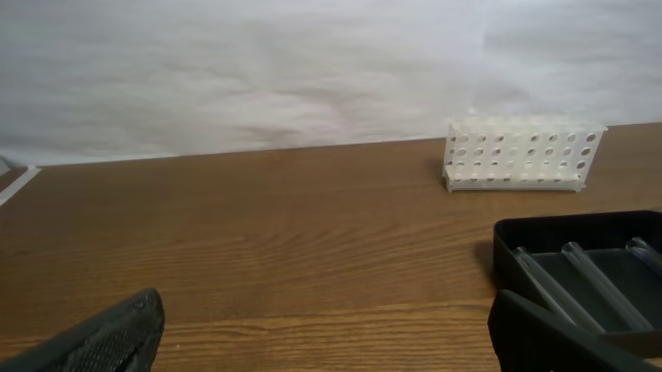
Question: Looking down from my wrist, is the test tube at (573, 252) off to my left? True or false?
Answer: False.

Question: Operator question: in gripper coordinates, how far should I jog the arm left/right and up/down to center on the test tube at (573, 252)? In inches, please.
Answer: Go 9.6in right and 5.4in down.

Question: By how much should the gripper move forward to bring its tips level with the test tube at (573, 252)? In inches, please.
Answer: Around 8.6in to go.

